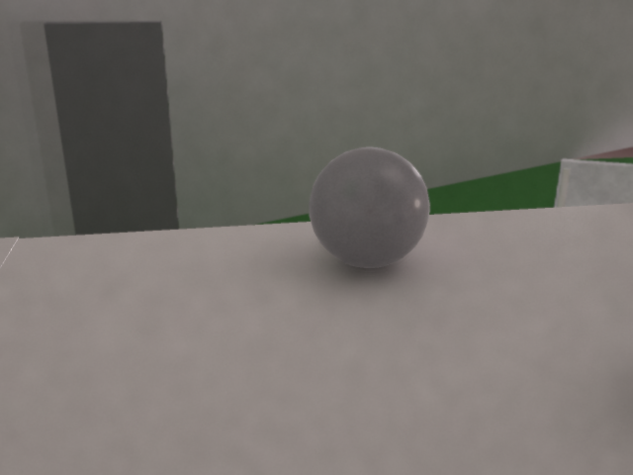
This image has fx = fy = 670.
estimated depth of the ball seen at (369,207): 0.22 m
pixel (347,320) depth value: 0.21 m
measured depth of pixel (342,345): 0.20 m
